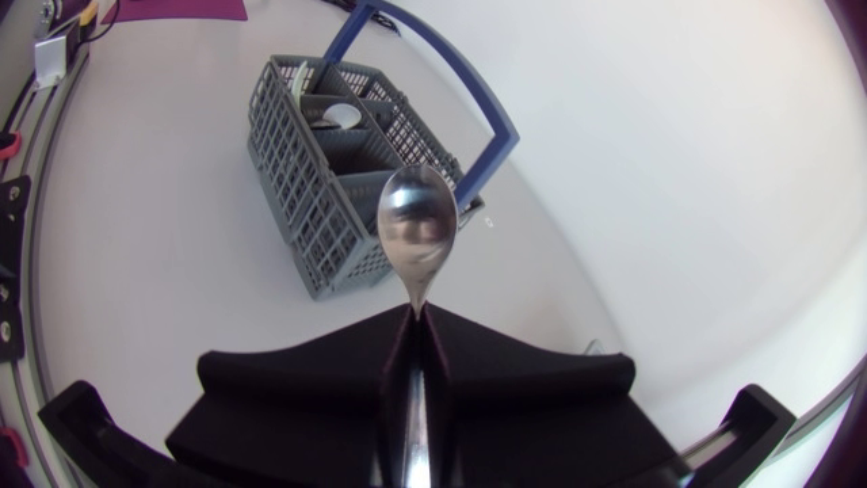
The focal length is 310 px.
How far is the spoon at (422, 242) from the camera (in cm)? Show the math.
Real span ≈ 2.5 cm
Opposite edges: (381, 242), (453, 242)
Span in pixels = 453 - 381 = 72 px
Depth = focal length × real span / span in pixels = 310 × 2.5 / 72 = 10.8 cm
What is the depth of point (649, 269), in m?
0.56
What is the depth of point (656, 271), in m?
0.55
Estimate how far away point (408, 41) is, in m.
0.91
